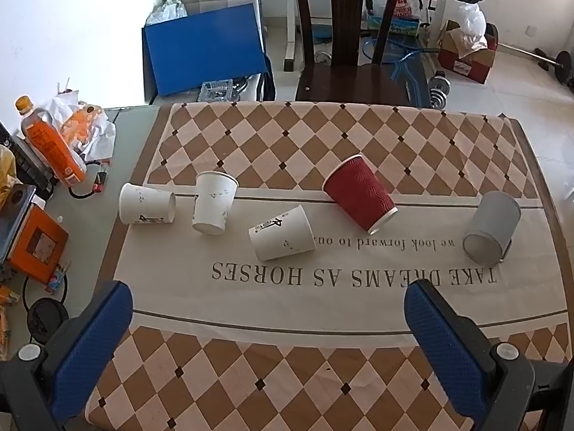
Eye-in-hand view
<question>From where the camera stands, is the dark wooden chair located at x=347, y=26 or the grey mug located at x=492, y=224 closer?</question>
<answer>Looking at the dark wooden chair located at x=347, y=26 and the grey mug located at x=492, y=224, what sits nearer the lens is the grey mug.</answer>
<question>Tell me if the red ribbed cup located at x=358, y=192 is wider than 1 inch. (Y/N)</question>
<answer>Y</answer>
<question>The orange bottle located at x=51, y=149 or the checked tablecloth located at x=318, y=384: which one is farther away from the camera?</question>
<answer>Of the orange bottle located at x=51, y=149 and the checked tablecloth located at x=318, y=384, the one with the larger depth is the orange bottle.</answer>
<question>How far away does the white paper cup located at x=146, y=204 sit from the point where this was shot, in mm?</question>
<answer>Seen from the camera, the white paper cup located at x=146, y=204 lies at a depth of 533 millimetres.</answer>
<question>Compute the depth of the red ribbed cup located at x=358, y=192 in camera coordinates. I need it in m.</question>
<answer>In camera coordinates, the red ribbed cup located at x=358, y=192 has a depth of 0.501 metres.</answer>
